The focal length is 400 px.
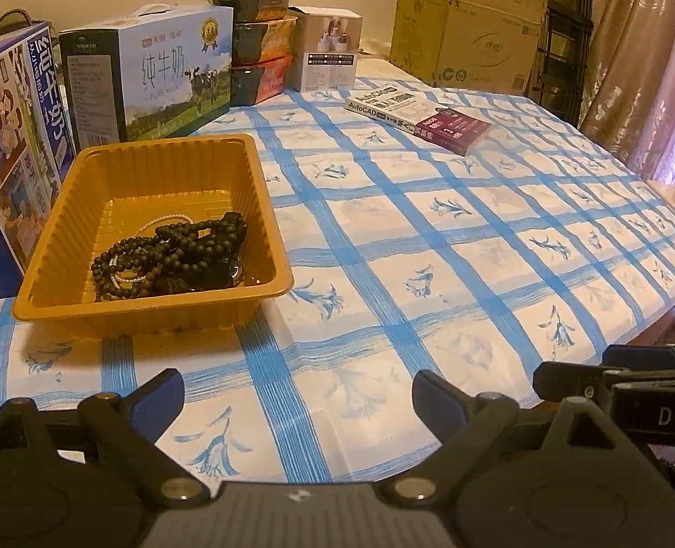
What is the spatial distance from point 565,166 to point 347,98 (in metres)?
0.482

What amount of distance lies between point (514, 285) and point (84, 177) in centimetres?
48.2

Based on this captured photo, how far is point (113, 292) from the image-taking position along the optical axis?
308 millimetres

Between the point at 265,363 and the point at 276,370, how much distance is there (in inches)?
0.43

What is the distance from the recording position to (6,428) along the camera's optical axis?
0.204 ft

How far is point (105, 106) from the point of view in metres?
0.416

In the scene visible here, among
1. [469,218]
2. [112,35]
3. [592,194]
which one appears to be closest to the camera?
[112,35]

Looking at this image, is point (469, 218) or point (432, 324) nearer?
point (432, 324)

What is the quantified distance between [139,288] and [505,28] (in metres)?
1.172

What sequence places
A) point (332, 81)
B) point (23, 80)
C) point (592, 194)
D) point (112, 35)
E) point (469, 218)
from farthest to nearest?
point (332, 81) > point (592, 194) > point (469, 218) > point (112, 35) > point (23, 80)

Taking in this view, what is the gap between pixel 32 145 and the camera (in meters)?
0.323

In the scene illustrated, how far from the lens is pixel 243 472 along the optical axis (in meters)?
0.225

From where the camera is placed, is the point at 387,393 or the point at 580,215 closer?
the point at 387,393

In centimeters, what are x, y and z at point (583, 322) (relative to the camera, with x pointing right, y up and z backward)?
(27.5, -5.3, -38.1)

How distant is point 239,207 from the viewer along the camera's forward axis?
0.414m

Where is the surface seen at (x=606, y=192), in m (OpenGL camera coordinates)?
(0.567, 0.168, -0.684)

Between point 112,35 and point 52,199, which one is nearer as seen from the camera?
point 112,35

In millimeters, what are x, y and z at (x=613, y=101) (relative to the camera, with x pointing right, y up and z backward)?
(1404, 845, -1497)

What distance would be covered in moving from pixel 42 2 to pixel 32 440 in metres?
1.404

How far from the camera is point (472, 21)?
88.9cm

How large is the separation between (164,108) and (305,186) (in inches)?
9.31

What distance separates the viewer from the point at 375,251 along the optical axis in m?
0.415

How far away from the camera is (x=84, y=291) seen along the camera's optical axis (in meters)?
0.315
